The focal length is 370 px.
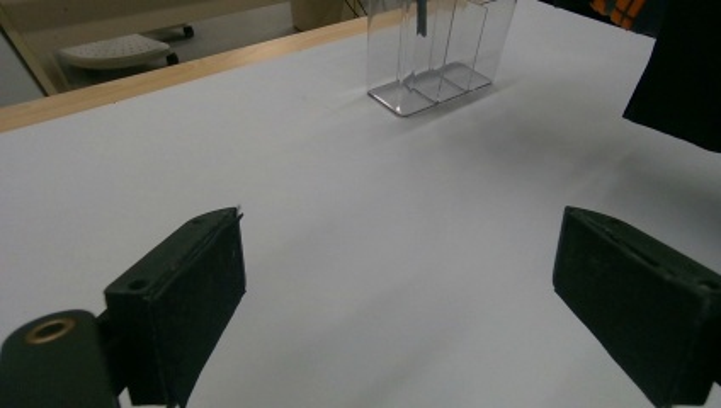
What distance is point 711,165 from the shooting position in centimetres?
29.2

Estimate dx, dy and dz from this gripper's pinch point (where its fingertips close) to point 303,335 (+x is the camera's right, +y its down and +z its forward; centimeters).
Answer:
(-3.9, 6.2, 7.7)

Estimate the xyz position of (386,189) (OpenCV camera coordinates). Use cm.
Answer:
(2.0, -1.0, 26.8)

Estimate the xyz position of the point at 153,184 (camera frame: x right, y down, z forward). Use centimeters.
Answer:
(-15.0, -1.4, 26.8)

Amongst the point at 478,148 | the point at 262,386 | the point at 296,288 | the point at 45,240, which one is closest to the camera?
the point at 262,386

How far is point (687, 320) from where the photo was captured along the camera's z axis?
62mm

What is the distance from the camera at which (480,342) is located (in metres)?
0.188

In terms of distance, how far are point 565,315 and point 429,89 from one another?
0.216 metres

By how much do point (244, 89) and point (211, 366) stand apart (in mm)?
273

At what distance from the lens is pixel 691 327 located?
6.1cm

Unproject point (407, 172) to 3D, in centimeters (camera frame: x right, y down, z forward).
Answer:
(3.7, -2.3, 28.1)

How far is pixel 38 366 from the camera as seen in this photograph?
0.165ft

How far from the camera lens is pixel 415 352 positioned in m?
0.183

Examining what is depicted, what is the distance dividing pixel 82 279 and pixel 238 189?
10.6 centimetres

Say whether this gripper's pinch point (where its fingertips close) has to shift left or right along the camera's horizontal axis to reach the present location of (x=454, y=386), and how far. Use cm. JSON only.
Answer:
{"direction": "right", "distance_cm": 3.4}

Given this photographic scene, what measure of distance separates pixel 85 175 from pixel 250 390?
215 millimetres

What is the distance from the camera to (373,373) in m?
0.176

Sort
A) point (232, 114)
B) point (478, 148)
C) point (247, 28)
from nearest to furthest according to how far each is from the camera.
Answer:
point (478, 148) < point (232, 114) < point (247, 28)

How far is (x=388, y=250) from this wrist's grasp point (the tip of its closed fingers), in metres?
0.119

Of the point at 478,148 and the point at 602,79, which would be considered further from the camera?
the point at 602,79

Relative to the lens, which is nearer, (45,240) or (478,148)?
(45,240)

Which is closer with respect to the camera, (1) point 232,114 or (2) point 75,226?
(2) point 75,226

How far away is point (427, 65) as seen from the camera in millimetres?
309

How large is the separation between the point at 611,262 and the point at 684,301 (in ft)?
0.056

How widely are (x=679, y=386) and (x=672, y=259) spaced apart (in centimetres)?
2.3

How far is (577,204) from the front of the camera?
25.9 cm

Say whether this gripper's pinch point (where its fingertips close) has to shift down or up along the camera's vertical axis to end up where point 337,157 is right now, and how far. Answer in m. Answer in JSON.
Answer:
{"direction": "up", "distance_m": 0.043}
